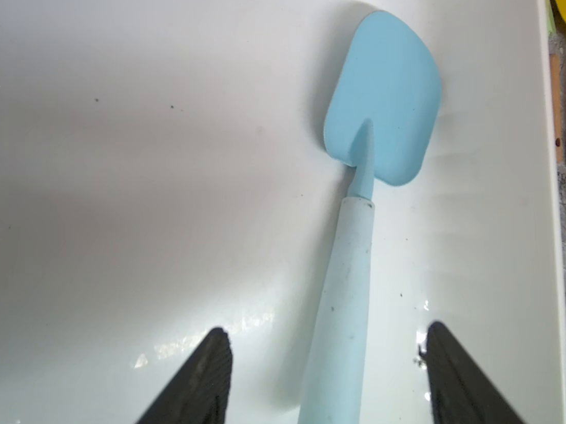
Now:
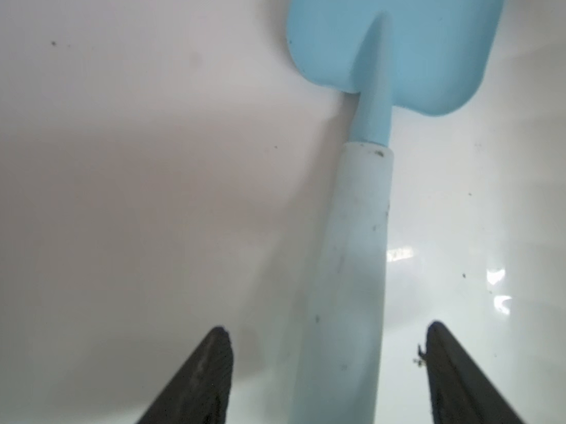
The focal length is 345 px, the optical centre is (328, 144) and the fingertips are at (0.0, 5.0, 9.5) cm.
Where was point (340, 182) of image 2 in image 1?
[346, 222]
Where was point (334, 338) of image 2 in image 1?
[344, 322]
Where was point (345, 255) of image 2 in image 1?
[350, 267]
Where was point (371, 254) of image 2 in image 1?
[365, 268]
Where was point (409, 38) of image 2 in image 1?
[384, 138]
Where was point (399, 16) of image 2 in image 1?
[377, 122]
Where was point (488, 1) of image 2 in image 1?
[426, 122]
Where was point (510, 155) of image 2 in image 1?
[431, 215]
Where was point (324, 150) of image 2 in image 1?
[331, 201]
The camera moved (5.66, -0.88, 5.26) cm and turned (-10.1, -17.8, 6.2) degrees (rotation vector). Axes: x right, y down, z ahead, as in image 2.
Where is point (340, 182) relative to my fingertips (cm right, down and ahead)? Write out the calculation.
Match in image 1: (346, 222)
Lens distortion: small
With the camera's turn undone = (346, 222) rotated by (10.1, 17.8, -6.2) degrees = (463, 154)
Disparity in x = 463 − 340 = 123 px
Pixels from centre = 463 − 328 = 135 px
Depth = (focal length × move right − pixels from centre × move ahead) / disparity = (345 × 5.66 − 135 × 5.26) / 123 = (1952.7 − 710.1) / 123 = 1242.6 / 123 = 10.1 cm
Right of the camera = (x − centre x) × depth / focal length = (340 − 328) × 10.1 / 345 = 0.4 cm
Down from the camera = (y − centre y) × depth / focal length = (182 − 144) × 10.1 / 345 = 1.1 cm
Offset = (right, down, depth) − fingertips = (0.4, 1.1, 10.1) − (0.0, 5.0, 9.5) = (0.4, -3.9, 0.6) cm
Between the fingers? no
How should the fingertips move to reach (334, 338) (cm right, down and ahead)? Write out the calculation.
Match in image 1: (344, 322)
Lens distortion: small
With the camera's turn undone = (344, 322) rotated by (10.1, 17.8, -6.2) degrees = (468, 252)
Disparity in x = 468 − 334 = 134 px
Pixels from centre = 468 − 328 = 140 px
Depth = (focal length × move right − pixels from centre × move ahead) / disparity = (345 × 5.66 − 140 × 5.26) / 134 = (1952.7 − 736.4) / 134 = 1216.3 / 134 = 9.1 cm
Right of the camera ≈ 0.2 cm
Down from the camera ≈ 4.7 cm
Offset = (right, down, depth) − fingertips = (0.2, 4.7, 9.1) − (0.0, 5.0, 9.5) = (0.2, -0.3, -0.4) cm
Between the fingers? yes
